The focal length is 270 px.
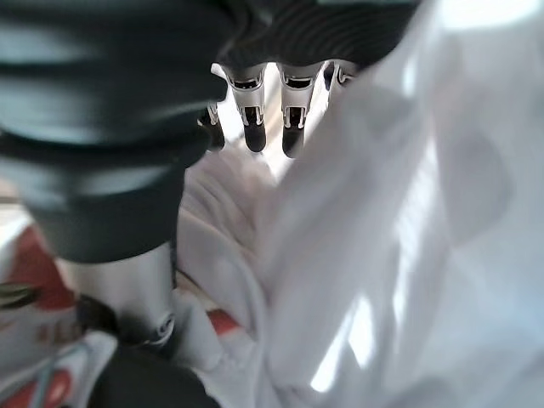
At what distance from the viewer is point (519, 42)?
0.421 ft

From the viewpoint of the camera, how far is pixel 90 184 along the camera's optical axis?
5.7cm

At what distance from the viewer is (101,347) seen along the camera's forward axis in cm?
7.8

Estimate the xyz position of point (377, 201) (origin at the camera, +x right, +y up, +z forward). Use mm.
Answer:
(51, 7, 115)

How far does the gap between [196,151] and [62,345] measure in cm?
8.2

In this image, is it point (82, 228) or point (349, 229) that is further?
point (349, 229)

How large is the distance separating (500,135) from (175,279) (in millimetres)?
166

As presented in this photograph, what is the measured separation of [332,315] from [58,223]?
0.097 meters

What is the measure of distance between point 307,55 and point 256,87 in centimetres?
5.1

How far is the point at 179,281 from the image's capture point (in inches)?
4.13

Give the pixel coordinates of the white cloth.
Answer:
(408, 212)

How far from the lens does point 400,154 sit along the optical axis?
127mm

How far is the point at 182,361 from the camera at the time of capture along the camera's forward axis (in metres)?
0.090

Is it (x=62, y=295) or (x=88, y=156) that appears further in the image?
(x=62, y=295)

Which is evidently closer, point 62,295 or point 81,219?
point 81,219

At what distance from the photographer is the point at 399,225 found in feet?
0.405

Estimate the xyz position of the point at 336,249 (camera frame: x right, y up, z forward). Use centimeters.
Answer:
(3.2, -1.3, 11.1)

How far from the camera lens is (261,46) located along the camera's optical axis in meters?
0.089
